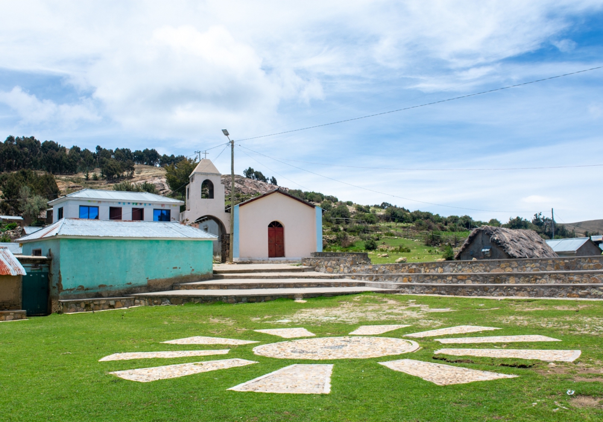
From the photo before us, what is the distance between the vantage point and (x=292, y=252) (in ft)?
94.3

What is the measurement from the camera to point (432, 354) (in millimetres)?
6055

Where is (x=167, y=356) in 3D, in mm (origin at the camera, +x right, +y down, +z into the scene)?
(-1948, 2124, 6441)

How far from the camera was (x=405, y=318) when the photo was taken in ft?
32.9

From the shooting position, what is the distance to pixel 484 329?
782 cm

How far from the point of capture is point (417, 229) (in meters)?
57.0

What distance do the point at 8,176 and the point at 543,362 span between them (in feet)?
226

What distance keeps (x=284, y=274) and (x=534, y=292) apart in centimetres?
959

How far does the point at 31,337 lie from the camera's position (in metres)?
8.88

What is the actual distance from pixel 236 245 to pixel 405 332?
1968cm

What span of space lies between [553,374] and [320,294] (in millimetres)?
9903

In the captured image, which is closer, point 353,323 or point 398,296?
point 353,323

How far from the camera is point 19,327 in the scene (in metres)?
10.5

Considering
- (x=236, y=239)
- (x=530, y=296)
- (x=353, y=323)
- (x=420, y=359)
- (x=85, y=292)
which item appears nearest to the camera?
(x=420, y=359)

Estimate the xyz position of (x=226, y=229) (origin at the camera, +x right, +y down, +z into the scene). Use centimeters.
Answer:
(-488, 124, 2872)

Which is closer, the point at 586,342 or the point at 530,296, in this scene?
the point at 586,342

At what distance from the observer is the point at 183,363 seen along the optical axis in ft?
19.6

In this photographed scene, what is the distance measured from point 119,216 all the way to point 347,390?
30.5 metres

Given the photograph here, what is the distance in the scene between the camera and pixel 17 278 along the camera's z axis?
1312 centimetres

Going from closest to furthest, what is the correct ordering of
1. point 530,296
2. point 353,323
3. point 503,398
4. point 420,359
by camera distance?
point 503,398, point 420,359, point 353,323, point 530,296

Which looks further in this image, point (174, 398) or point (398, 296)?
point (398, 296)

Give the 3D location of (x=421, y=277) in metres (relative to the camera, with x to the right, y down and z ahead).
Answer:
(4.09, 2.25, 15.08)

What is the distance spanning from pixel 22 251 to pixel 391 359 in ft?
56.5
